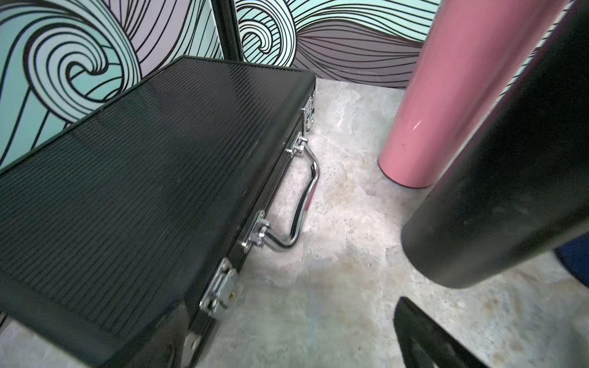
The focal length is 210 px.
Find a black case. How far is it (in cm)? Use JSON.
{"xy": [133, 201], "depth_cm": 14.6}
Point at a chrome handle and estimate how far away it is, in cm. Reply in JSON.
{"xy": [260, 235], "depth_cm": 16.4}
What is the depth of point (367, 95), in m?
0.341
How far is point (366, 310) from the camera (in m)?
0.158
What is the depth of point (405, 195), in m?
0.219
